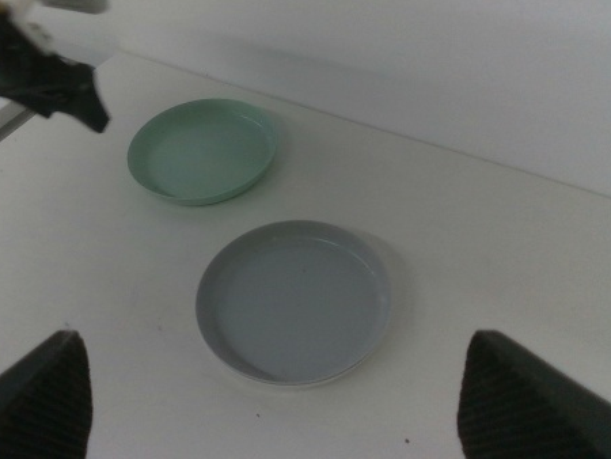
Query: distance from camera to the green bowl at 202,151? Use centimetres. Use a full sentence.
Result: Relative to the camera, the green bowl at 202,151 sits at a depth of 76.4 centimetres.
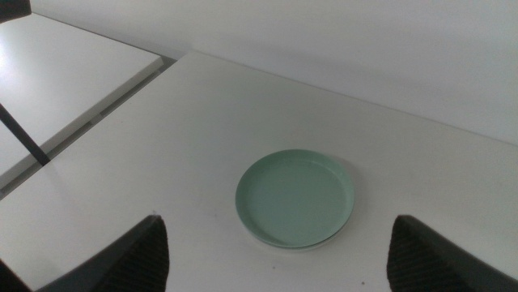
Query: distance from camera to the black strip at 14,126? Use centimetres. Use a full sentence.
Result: Relative to the camera, the black strip at 14,126 sits at a depth of 63.2 centimetres.
